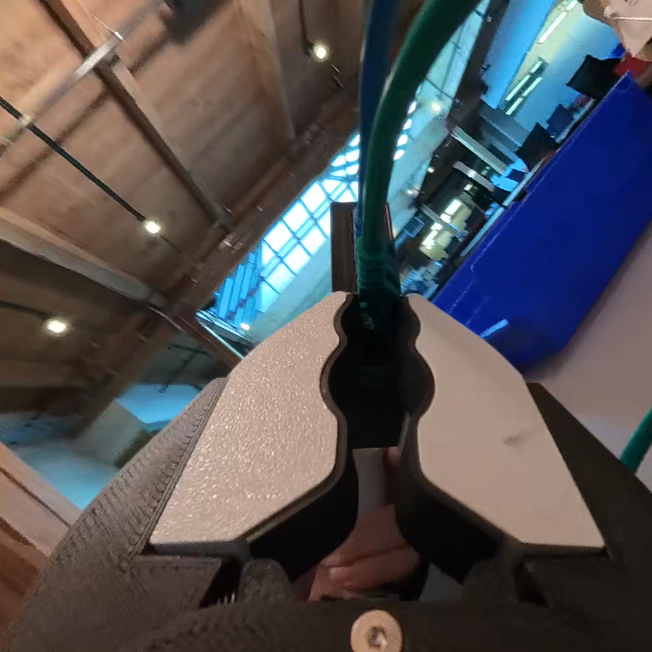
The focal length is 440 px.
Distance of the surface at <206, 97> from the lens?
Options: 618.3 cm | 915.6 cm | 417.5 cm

417.5 cm

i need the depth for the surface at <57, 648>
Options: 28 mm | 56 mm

56 mm

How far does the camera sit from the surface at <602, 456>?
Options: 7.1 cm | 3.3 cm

7.1 cm

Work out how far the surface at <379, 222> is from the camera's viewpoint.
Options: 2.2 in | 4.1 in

4.1 in

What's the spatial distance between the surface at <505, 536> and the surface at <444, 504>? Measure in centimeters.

1.0 cm

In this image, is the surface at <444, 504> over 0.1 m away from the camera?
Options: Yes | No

No

